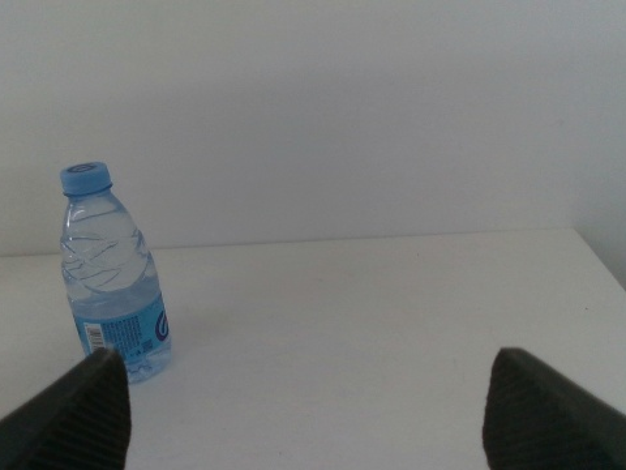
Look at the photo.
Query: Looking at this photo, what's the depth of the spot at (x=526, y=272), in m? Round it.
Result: 0.56 meters
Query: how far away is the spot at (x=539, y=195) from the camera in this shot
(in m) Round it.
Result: 0.62 meters
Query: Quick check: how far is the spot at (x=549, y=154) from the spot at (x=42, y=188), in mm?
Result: 536 millimeters
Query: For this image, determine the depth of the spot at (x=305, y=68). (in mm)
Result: 575 millimeters
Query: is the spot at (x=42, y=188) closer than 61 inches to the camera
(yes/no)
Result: yes
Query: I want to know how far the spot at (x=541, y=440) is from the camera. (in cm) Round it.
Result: 10 centimeters
